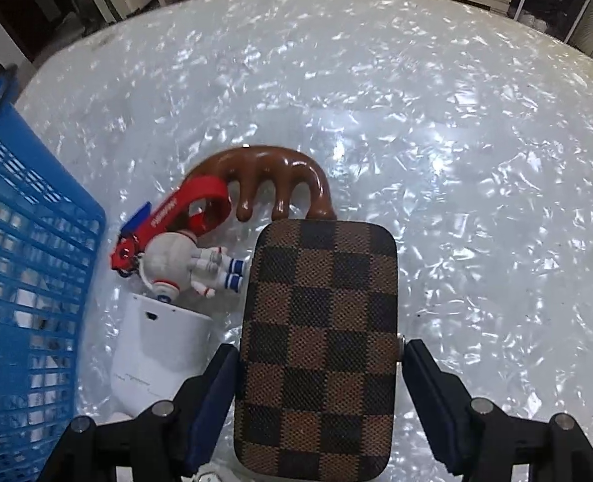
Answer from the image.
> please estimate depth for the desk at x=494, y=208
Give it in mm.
About 193 millimeters
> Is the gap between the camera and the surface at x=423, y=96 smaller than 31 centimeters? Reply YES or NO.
YES
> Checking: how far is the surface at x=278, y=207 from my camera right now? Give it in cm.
About 19.4 centimeters
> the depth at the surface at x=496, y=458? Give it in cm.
About 4.6 centimeters
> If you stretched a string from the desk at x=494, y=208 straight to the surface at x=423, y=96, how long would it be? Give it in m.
About 0.119 meters
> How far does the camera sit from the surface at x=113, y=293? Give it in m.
About 0.208 meters
